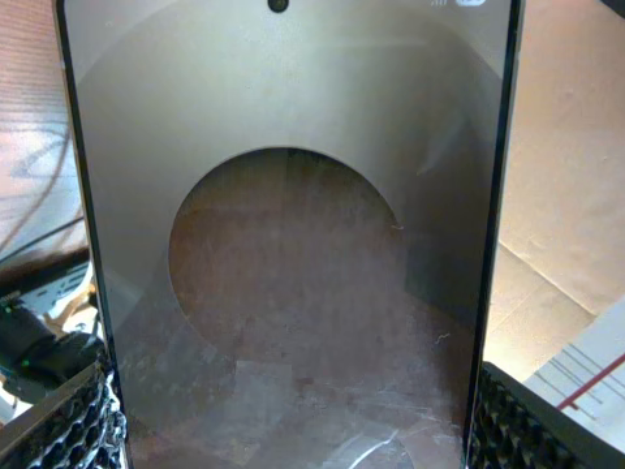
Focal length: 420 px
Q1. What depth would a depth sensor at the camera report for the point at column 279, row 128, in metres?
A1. about 0.08 m

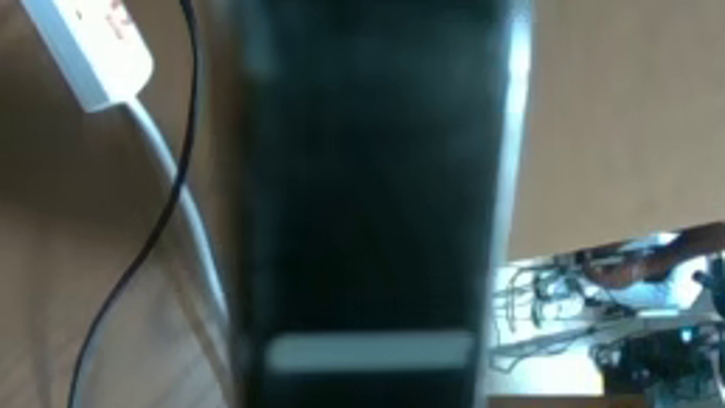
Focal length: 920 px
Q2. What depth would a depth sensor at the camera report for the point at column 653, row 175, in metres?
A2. about 0.93 m

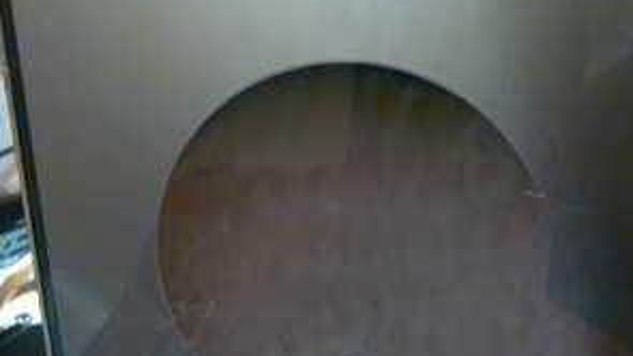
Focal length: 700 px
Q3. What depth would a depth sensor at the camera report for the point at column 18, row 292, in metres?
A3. about 0.65 m

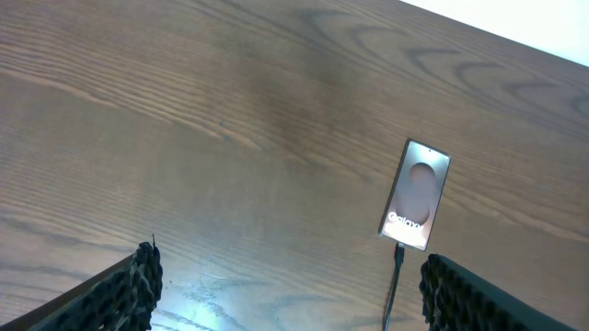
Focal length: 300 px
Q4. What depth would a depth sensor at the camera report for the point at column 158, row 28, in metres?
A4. about 0.48 m

